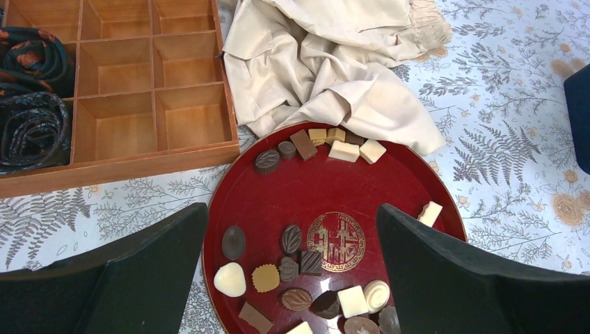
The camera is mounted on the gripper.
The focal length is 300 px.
Q1. Give the along-axis distance from the fingertip plane to the cream-white chocolate located at 351,296. In centimetres, please. No need to be exact.
A1. 2 cm.

Q2. Give the along-axis distance from the fingertip plane to the red plate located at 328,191.
Options: 14 cm | 21 cm
A2. 14 cm

Q3. Give the along-axis distance from the fingertip plane to the cloth located at 35,117.
Options: 17 cm | 11 cm | 38 cm | 25 cm
A3. 17 cm

Q4. How far to the left or right of where the gripper is pointing is the cream-white chocolate located at 351,296?
Options: right by 6 cm | left by 6 cm
A4. right by 6 cm

Q5. Relative to the gripper, how far over to the left or right is the red plate?
Options: right by 4 cm | left by 4 cm
A5. right by 4 cm

Q6. The cloth located at 35,117, left or right of the fingertips, and how much?
Options: left by 28 cm | right by 28 cm
A6. left by 28 cm

